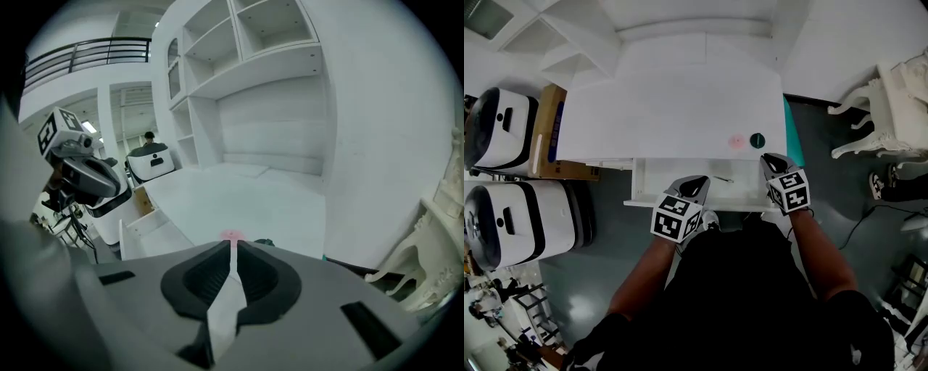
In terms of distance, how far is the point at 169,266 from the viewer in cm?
5.1

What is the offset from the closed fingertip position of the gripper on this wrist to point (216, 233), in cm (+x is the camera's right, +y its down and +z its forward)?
(-3.3, 6.0, 14.1)

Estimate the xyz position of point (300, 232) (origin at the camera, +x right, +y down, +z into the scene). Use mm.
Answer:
(154, 107, 216)

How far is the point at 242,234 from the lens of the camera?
238 millimetres

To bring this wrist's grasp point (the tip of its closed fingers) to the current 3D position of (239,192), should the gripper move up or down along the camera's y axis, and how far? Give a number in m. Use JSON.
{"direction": "up", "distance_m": 0.029}

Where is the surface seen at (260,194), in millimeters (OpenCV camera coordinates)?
(99, 30, 389)

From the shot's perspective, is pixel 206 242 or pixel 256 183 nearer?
pixel 206 242

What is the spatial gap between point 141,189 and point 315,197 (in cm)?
128.3

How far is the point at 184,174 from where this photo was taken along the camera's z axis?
0.737m

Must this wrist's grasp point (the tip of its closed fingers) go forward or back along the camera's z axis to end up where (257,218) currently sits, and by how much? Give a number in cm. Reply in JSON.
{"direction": "forward", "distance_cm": 17.6}

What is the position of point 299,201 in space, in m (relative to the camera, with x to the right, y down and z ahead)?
(0.216, 0.050, 0.322)

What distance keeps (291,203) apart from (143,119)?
5.459m

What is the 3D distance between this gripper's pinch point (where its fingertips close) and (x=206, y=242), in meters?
0.149

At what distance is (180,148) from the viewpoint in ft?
2.794

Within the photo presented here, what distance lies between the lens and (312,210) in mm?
274

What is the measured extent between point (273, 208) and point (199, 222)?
0.213 meters

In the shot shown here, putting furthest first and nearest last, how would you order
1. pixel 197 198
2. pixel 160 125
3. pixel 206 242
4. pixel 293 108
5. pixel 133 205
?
pixel 160 125
pixel 133 205
pixel 293 108
pixel 197 198
pixel 206 242

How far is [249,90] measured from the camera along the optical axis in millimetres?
541

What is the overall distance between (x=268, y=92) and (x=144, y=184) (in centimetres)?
100.4

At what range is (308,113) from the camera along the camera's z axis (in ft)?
1.358

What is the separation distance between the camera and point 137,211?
1.014m

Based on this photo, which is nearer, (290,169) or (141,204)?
(290,169)

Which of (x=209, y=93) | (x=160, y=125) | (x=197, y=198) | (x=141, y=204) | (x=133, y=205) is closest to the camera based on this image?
(x=197, y=198)

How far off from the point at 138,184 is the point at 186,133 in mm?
912

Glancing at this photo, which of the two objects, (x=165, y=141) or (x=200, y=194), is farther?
(x=165, y=141)

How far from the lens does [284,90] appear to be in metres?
0.430

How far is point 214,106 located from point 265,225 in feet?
2.772
